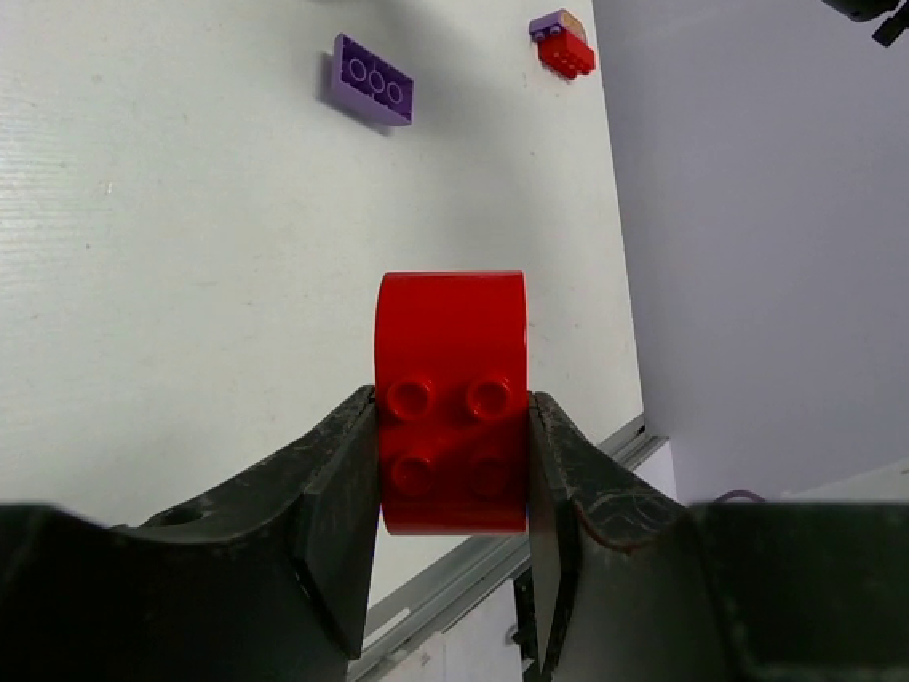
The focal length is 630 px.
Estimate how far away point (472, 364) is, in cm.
13.1
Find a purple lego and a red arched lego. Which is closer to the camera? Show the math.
Purple lego: at (368, 87), depth ≈ 38.4 cm
Red arched lego: at (449, 352), depth ≈ 13.1 cm
Compare the depths: 13.1 < 38.4
Closer to the camera: red arched lego
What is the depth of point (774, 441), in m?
0.742
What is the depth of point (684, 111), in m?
0.740
